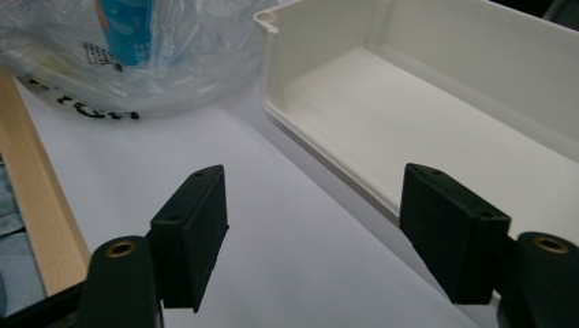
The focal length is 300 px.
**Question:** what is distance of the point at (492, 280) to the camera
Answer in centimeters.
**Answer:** I'd say 7.1 cm.

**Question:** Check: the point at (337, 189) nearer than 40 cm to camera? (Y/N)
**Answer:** Y

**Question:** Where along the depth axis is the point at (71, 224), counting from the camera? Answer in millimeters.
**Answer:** The point at (71, 224) sits about 205 mm away.

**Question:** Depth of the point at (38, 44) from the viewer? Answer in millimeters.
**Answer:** That's 250 mm.

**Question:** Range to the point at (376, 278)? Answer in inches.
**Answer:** Somewhere near 7.5 in.

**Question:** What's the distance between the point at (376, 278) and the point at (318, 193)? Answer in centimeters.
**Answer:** About 7.2 cm, straight-line.

